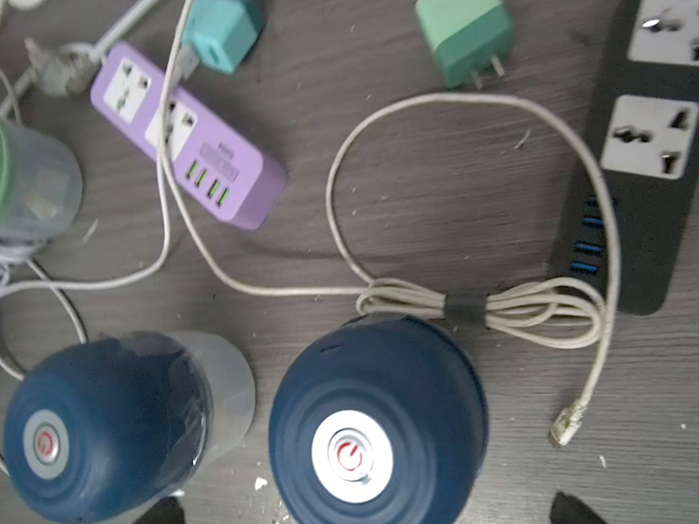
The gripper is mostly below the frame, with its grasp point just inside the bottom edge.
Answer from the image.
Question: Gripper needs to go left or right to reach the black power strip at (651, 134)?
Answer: right

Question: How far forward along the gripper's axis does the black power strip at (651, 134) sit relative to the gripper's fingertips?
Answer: 13.3 centimetres

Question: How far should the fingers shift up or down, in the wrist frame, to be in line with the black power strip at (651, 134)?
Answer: 6.9 centimetres up

